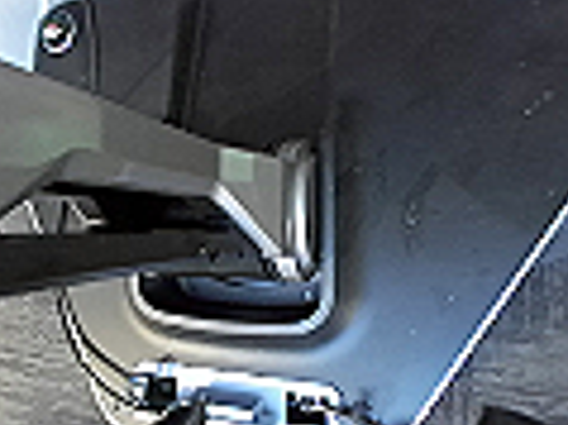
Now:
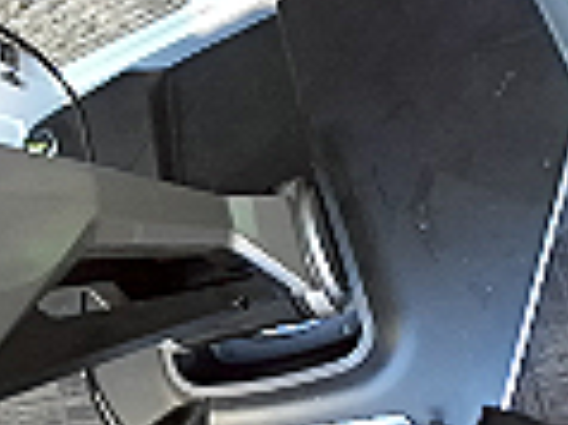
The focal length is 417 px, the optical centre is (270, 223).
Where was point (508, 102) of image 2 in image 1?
[534, 123]
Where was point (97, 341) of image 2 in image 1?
[49, 269]
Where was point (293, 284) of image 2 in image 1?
[265, 246]
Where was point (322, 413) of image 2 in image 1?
[262, 365]
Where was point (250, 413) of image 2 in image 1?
[197, 346]
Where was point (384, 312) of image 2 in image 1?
[346, 291]
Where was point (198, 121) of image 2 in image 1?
[223, 49]
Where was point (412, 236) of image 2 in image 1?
[397, 228]
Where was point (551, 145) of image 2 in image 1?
[561, 178]
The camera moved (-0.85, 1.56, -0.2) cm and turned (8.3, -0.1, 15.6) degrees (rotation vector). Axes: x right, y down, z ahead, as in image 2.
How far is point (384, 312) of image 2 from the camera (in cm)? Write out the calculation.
In image 1: (346, 291)
Lens distortion: small
Without the rotation = (346, 291) rotated by (-8.3, 0.1, -15.6) degrees = (373, 330)
Disparity in y = 330 - 312 = 18 px
Pixels from centre = 330 - 223 = 107 px
Depth = (focal length · move down - pixels from centre · move ahead) / disparity = (417 · 1.56 - 107 · (-0.2)) / 18 = (650.52 - (-21.4)) / 18 = 671.92 / 18 = 37.3 cm
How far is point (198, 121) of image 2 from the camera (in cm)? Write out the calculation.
In image 1: (223, 49)
Lens distortion: small
Without the rotation = (223, 49) rotated by (-8.3, 0.1, -15.6) degrees = (191, 133)
Disparity in y = 133 - 121 = 12 px
Pixels from centre = 133 - 223 = -90 px
Depth = (focal length · move down - pixels from centre · move ahead) / disparity = (417 · 1.56 - (-90) · (-0.2)) / 12 = (650.52 - 18) / 12 = 632.52 / 12 = 52.7 cm
